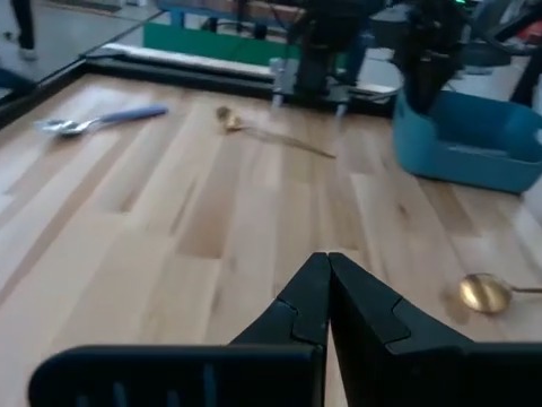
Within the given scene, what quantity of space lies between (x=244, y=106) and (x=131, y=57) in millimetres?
236

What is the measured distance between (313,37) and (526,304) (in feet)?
1.49

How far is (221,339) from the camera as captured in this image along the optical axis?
24.9cm

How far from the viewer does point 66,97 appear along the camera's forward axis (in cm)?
52.7

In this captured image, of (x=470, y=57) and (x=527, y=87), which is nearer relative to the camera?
(x=470, y=57)

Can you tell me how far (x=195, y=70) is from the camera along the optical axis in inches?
25.11

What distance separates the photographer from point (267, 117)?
1.837 feet

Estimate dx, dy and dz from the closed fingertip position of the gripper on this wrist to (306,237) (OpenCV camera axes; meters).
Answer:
(0.016, 0.012, 0.235)

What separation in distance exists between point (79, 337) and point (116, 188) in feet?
0.56

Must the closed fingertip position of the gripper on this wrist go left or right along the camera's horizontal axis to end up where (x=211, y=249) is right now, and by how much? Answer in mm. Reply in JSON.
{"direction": "left", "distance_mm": 68}

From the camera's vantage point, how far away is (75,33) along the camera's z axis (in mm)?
3833

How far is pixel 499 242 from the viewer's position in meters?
0.37

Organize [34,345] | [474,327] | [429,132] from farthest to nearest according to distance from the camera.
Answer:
[429,132], [474,327], [34,345]

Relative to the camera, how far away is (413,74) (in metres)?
0.42

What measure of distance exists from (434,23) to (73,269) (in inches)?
16.46

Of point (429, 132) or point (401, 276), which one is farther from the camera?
point (429, 132)

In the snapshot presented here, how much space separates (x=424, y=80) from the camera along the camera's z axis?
42.0cm

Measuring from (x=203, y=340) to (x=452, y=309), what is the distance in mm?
199

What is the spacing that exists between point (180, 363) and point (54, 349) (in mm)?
245

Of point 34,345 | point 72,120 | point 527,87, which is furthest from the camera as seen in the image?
point 527,87

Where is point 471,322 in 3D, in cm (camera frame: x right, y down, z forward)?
(16.1, 9.6, 28.1)

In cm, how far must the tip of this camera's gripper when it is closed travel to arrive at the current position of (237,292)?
18.6

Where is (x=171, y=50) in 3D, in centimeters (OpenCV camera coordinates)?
(-39.9, -61.6, 150.3)

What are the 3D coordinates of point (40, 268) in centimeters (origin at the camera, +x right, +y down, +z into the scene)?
(-17.1, 4.8, 28.2)

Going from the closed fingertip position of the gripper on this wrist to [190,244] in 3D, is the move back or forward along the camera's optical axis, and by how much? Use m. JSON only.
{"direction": "forward", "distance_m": 0.212}

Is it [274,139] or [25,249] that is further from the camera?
[274,139]

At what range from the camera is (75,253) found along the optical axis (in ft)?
0.98
